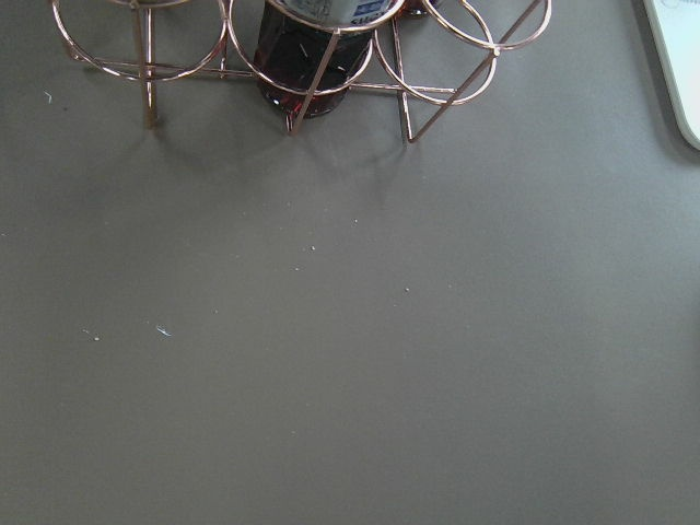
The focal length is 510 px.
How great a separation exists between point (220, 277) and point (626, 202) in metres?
0.34

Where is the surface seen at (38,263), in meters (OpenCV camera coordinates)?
(-0.175, -0.001, 0.286)

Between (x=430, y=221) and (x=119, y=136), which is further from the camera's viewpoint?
(x=430, y=221)

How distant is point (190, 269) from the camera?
0.31 meters

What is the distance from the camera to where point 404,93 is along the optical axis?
0.38m

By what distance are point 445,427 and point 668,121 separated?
356mm

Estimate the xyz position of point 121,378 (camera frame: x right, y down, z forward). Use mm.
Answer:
(-128, 64, 286)

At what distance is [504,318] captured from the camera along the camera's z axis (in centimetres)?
37.0

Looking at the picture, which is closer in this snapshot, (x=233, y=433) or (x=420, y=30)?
(x=233, y=433)

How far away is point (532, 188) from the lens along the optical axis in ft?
1.32

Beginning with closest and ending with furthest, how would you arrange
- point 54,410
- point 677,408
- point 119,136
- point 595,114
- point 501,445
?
point 54,410
point 119,136
point 501,445
point 677,408
point 595,114

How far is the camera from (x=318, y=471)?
308mm

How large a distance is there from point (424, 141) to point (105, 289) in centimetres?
24.1

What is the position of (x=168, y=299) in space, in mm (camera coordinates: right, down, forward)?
(-108, 20, 303)

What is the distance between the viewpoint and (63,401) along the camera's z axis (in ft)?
0.90

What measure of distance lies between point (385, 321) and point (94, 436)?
0.18 metres

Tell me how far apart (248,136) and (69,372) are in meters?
0.18

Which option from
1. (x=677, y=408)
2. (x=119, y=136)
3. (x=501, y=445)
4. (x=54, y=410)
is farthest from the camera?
(x=677, y=408)

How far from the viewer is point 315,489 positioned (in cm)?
30.5

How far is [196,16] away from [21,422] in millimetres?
273

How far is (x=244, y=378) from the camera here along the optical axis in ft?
1.00

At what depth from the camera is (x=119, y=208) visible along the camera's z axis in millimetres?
305
